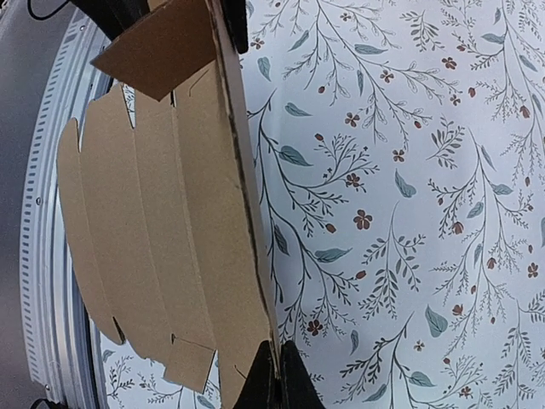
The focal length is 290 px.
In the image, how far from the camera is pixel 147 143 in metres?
0.203

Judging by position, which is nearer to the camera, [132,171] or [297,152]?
[132,171]

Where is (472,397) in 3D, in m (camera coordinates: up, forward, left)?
(-0.203, 0.206, -0.207)

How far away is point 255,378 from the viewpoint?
6.8 centimetres

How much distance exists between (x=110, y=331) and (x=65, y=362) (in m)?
0.124

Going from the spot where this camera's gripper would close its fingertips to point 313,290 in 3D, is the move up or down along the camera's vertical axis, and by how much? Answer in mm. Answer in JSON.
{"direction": "down", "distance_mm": 24}

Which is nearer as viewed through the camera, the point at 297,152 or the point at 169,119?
the point at 169,119

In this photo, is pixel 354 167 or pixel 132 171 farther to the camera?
pixel 354 167

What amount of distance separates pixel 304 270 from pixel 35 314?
38.0 cm

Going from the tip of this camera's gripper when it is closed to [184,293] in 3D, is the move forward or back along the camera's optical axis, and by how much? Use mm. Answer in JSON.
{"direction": "forward", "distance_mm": 118}

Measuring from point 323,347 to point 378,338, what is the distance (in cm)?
5.1

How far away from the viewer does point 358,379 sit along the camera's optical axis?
0.755ft

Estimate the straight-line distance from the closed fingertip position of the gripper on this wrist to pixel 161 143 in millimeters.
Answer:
164

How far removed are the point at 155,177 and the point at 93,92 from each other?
0.223 m

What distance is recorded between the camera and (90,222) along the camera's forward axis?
9.56 inches

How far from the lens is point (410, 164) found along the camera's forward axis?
9.64 inches

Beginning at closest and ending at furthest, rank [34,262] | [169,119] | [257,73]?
1. [169,119]
2. [257,73]
3. [34,262]

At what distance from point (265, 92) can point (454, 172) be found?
0.199 m

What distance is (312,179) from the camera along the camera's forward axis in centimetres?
25.7

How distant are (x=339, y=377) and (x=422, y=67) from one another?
1.042ft

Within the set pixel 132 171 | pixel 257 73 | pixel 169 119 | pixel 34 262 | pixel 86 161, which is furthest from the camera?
pixel 34 262

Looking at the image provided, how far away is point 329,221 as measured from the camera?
25.1 centimetres

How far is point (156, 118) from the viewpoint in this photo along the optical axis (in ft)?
0.644

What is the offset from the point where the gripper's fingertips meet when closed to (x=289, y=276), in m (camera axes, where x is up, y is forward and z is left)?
(-0.012, 0.158, -0.012)

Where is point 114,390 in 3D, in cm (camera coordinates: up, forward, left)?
(-22.8, 26.6, 19.4)

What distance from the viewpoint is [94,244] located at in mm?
246

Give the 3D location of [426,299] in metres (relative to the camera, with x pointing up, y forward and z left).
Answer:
(-0.087, 0.229, -0.138)
